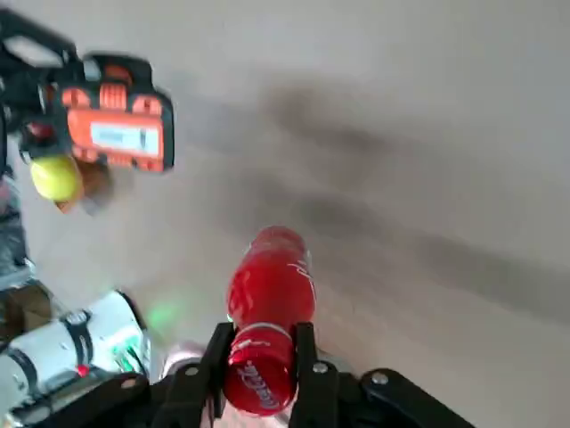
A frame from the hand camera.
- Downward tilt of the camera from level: 53°
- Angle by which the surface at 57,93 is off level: 14°
